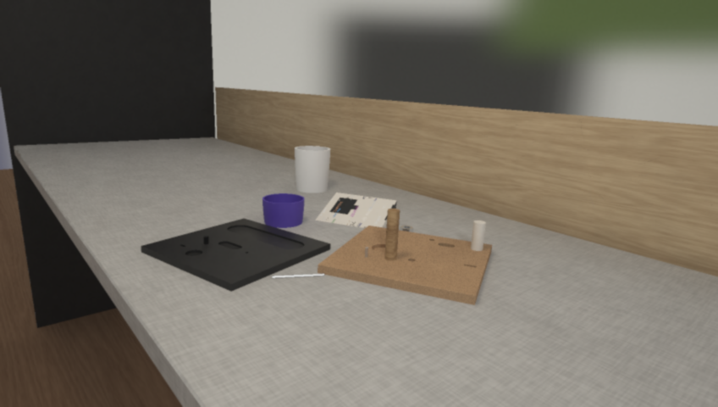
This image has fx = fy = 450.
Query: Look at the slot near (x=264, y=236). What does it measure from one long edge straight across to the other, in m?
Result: 0.036
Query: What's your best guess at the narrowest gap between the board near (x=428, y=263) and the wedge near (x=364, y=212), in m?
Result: 0.018
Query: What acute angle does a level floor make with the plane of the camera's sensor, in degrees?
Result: 75
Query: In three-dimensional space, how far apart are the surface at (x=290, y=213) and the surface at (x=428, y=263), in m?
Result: 0.257
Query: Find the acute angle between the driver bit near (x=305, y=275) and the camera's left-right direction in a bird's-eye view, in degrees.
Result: 12
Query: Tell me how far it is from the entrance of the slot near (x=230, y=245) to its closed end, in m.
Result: 0.003
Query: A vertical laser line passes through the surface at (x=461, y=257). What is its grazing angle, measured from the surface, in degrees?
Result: 90
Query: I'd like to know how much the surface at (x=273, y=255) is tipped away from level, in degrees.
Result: 0
